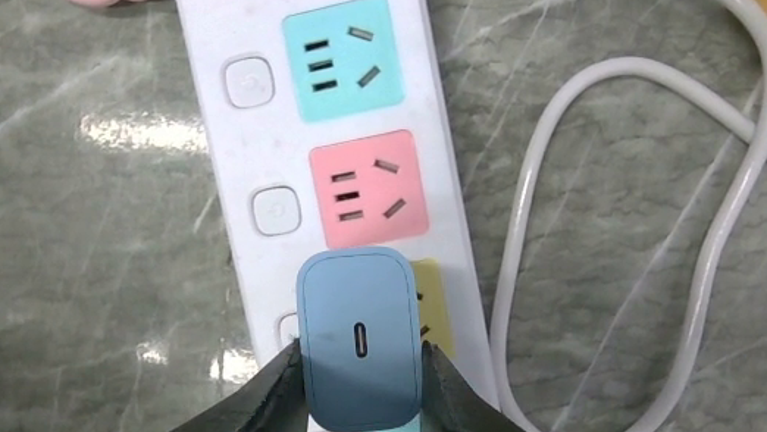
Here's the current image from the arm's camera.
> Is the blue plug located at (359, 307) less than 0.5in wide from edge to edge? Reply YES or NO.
NO
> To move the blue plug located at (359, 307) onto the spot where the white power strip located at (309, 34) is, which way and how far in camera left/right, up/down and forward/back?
0.7in to the left / 3.3in up / 2.0in forward
